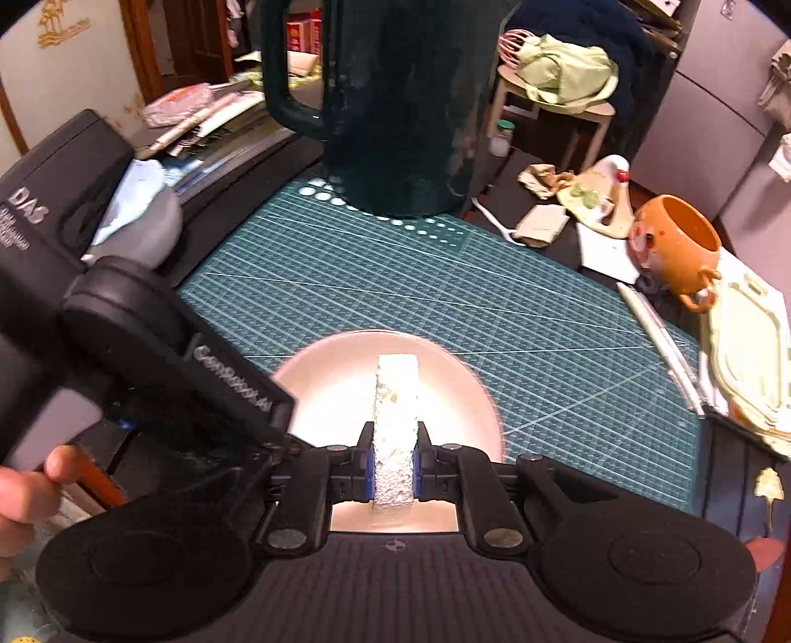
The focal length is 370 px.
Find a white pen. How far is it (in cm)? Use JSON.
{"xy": [663, 341], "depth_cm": 26.4}
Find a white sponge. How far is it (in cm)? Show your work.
Pixel: (396, 396)
Edge pixels: (373, 435), (417, 437)
Span in pixels = √((417 - 373)² + (437 - 435)²) = 44 px
Real span ≈ 1.4 cm
Depth = focal length × real span / span in pixels = 370 × 1.4 / 44 = 11.8 cm
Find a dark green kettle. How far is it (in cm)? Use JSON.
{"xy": [396, 98], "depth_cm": 23.5}
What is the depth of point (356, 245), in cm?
30.4
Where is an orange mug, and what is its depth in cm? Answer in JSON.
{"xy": [678, 247], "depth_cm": 26.3}
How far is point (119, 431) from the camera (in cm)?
21.1
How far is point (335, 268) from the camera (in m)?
0.290
